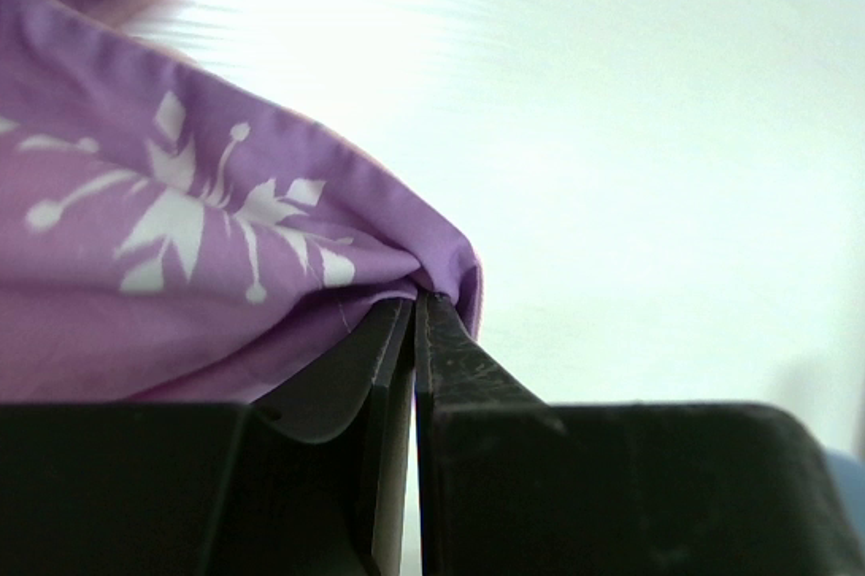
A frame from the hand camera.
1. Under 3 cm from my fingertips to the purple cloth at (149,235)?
nope
